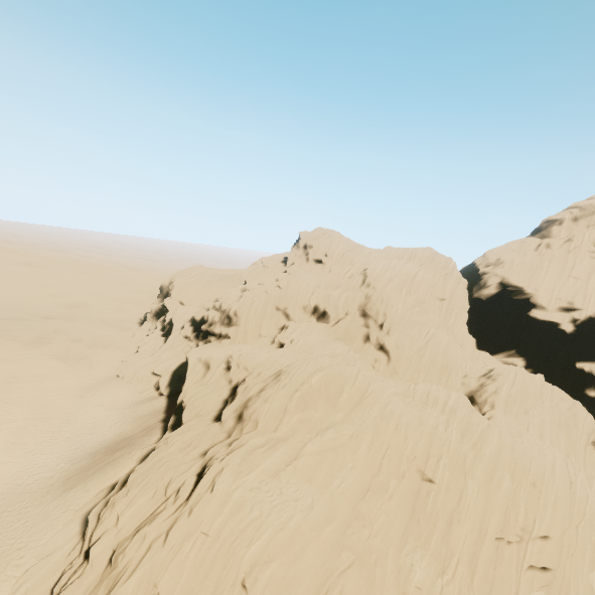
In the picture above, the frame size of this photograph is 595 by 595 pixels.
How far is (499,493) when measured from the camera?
25133 millimetres

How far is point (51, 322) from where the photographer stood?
6432 cm

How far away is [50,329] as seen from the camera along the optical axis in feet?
191

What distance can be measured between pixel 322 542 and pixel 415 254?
45.8 m

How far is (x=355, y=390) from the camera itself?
27511 mm

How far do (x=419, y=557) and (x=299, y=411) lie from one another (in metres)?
12.2

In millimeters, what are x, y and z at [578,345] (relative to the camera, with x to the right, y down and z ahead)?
(37524, 6526, 42283)

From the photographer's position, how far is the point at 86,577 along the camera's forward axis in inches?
665

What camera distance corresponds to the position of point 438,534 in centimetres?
2258

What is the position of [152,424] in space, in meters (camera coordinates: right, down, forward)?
(-15.39, 13.54, 34.28)

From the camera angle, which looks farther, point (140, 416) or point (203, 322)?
point (203, 322)

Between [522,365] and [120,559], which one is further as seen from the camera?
[522,365]

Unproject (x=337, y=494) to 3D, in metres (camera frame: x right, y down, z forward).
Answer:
(2.52, 12.34, 19.86)

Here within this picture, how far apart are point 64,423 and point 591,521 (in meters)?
51.6

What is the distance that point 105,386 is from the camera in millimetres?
42234

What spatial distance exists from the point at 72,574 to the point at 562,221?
231ft

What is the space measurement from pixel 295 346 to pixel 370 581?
22033mm

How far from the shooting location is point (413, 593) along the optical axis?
19220 millimetres

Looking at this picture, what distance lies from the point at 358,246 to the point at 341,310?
52.0 ft

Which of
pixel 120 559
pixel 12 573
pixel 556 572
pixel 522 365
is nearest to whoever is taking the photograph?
pixel 120 559

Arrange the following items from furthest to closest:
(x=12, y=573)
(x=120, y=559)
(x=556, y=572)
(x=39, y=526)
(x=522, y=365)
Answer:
(x=522, y=365), (x=556, y=572), (x=39, y=526), (x=12, y=573), (x=120, y=559)

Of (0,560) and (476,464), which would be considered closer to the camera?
(0,560)

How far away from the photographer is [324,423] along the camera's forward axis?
23.7 m
